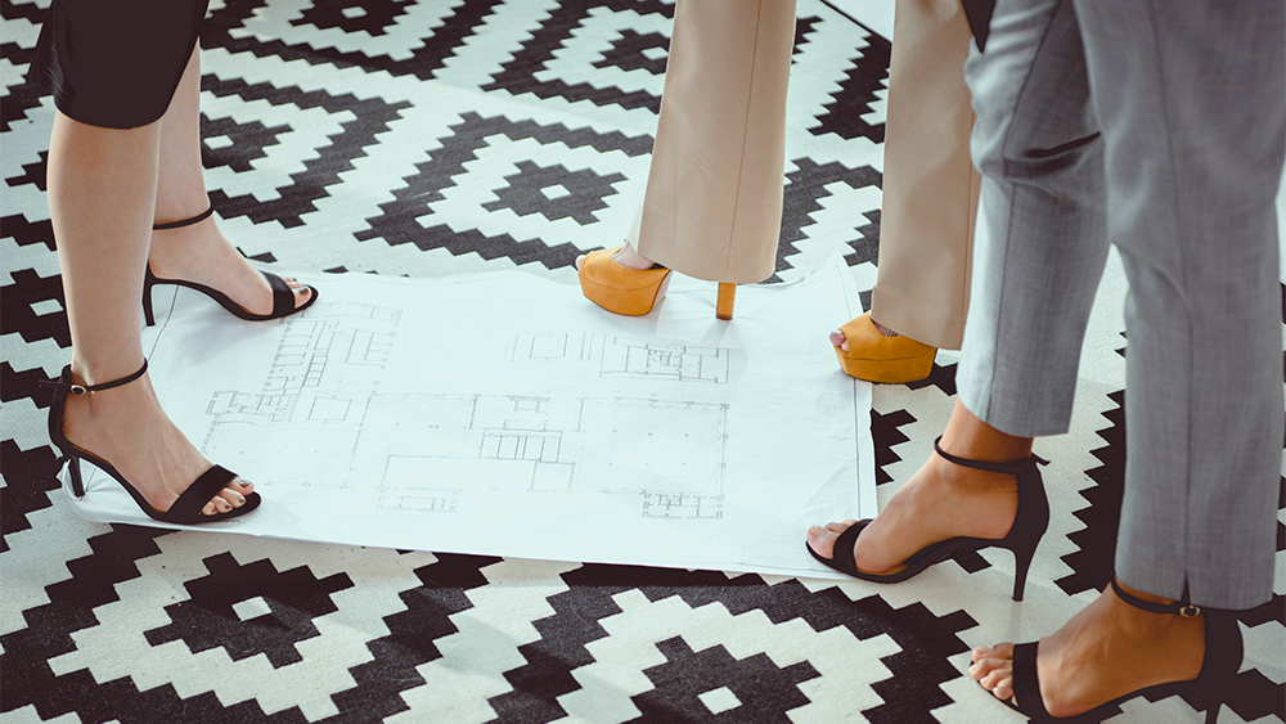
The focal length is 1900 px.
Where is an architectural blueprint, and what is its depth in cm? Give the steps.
Position in the image: (527, 422)
Edge pixels: (161, 396), (868, 435)
Apparent span = sqrt((868 - 161)^2 + (435 - 396)^2) = 708 px
Actual span: about 77.1 cm
Depth = focal length * actual span / apparent span = 1900 * 77.1 / 708 = 206.9 cm
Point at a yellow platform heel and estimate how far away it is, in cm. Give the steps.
Position in the image: (635, 286)
Edge pixels: (579, 275), (733, 302)
Apparent span = sqrt((733 - 579)^2 + (302 - 275)^2) = 156 px
Actual span: about 18.5 cm
Depth = focal length * actual span / apparent span = 1900 * 18.5 / 156 = 225.3 cm
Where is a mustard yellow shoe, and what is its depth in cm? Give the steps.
Position in the image: (882, 354)
Edge pixels: (836, 346), (932, 368)
Apparent span = sqrt((932 - 836)^2 + (368 - 346)^2) = 98 px
Actual span: about 11.1 cm
Depth = focal length * actual span / apparent span = 1900 * 11.1 / 98 = 215.2 cm
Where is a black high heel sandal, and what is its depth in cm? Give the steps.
Position in the image: (943, 548)
Edge pixels: (830, 566), (1048, 504)
Apparent span = sqrt((1048 - 830)^2 + (566 - 504)^2) = 227 px
Actual span: about 21.6 cm
Depth = focal length * actual span / apparent span = 1900 * 21.6 / 227 = 180.8 cm
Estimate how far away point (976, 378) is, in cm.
174.6
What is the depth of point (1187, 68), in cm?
141.8
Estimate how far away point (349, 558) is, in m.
1.88
